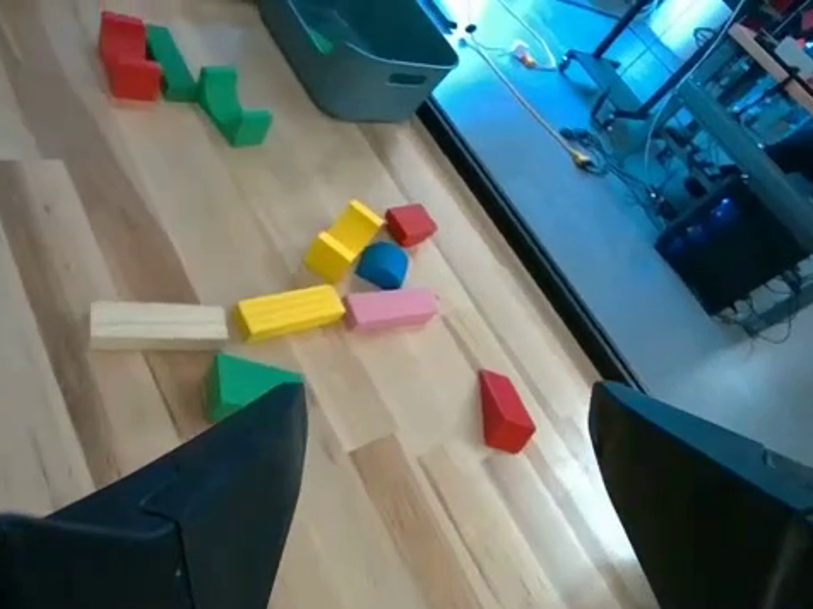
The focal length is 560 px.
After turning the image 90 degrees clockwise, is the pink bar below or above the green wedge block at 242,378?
below
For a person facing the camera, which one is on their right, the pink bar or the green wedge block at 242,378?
the green wedge block
